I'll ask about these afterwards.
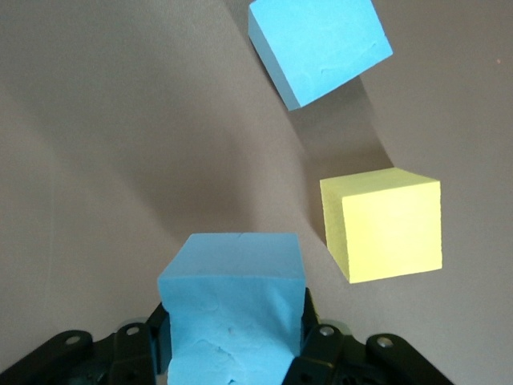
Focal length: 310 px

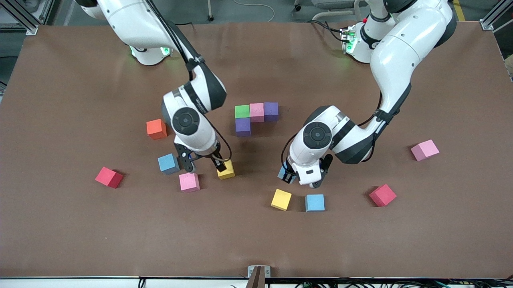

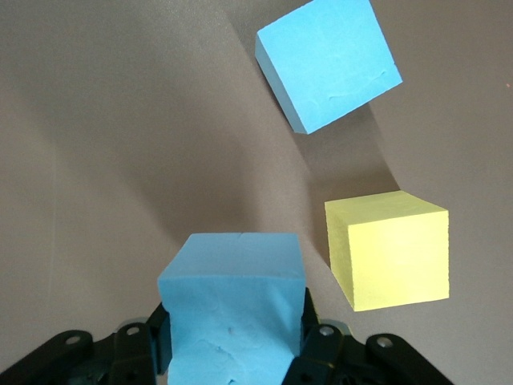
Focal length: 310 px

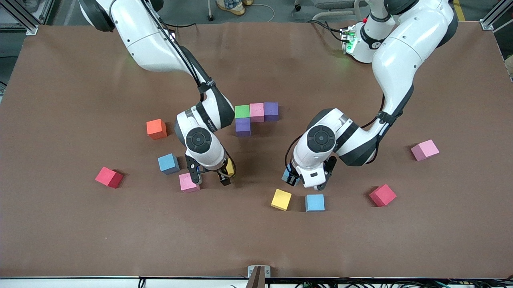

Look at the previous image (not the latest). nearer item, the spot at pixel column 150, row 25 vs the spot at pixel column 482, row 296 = the spot at pixel column 150, row 25
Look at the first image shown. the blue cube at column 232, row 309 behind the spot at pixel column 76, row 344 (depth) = 2 centimetres
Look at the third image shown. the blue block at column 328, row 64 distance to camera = 17 centimetres
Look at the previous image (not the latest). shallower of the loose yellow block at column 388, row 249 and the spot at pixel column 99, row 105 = the loose yellow block at column 388, row 249
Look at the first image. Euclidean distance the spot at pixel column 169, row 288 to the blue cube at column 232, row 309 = 3 centimetres
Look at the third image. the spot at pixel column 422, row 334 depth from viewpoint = 27 centimetres
